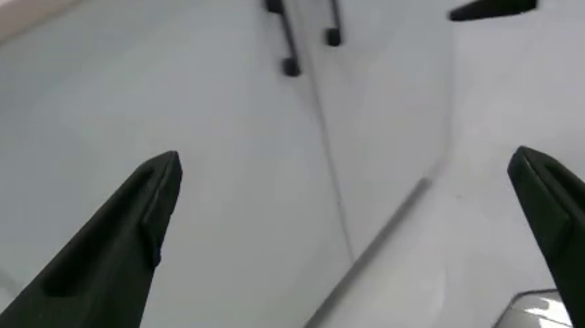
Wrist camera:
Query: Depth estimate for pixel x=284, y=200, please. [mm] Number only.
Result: 624
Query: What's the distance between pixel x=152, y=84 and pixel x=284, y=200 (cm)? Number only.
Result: 26.5
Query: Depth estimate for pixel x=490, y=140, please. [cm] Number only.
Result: 120.2
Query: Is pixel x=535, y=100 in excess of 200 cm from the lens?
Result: No.
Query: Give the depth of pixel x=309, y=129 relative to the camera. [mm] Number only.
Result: 615
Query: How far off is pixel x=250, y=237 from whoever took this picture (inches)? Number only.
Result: 23.4
